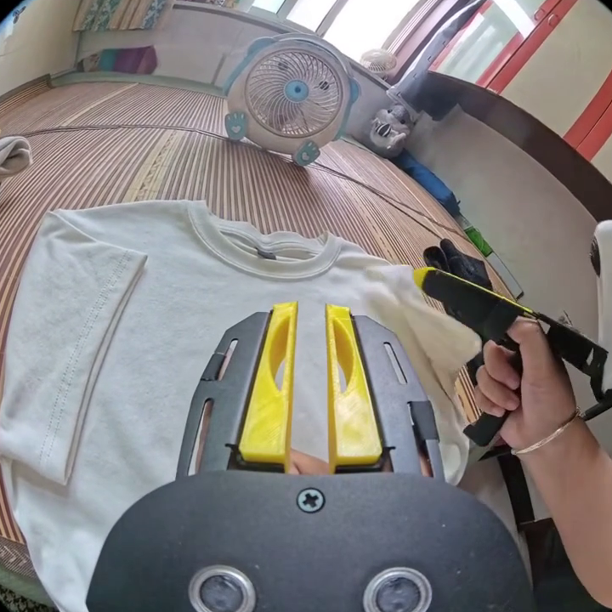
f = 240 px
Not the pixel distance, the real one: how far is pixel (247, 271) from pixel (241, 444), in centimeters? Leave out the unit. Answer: 22
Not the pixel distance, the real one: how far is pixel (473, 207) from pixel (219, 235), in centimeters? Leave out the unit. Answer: 159
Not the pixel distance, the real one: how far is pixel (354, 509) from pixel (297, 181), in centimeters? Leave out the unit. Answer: 54
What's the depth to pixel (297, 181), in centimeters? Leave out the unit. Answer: 48
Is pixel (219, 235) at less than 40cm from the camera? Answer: Yes.
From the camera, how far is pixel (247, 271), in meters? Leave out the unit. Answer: 0.26
